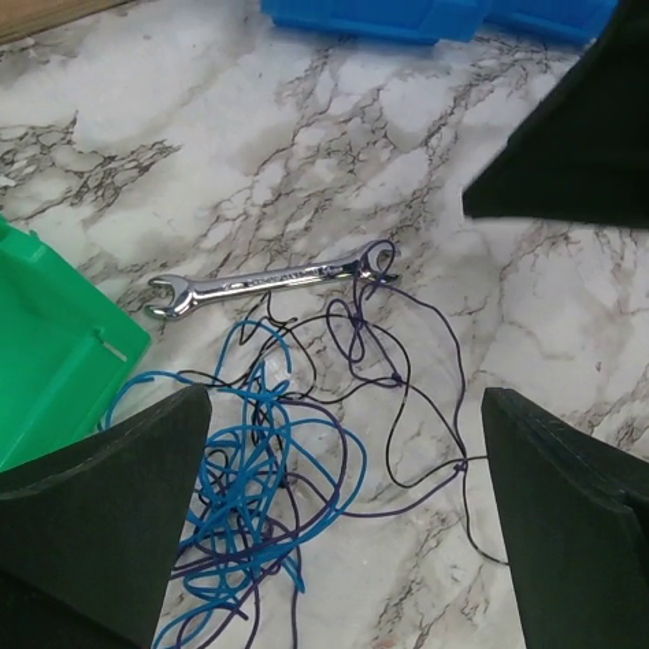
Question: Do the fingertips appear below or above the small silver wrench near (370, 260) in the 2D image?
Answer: In the 2D image, the fingertips are below the small silver wrench near (370, 260).

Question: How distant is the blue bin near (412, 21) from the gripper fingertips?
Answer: About 31.9 cm from the blue bin near (412, 21).

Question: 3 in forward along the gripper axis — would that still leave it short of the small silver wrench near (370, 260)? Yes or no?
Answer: yes

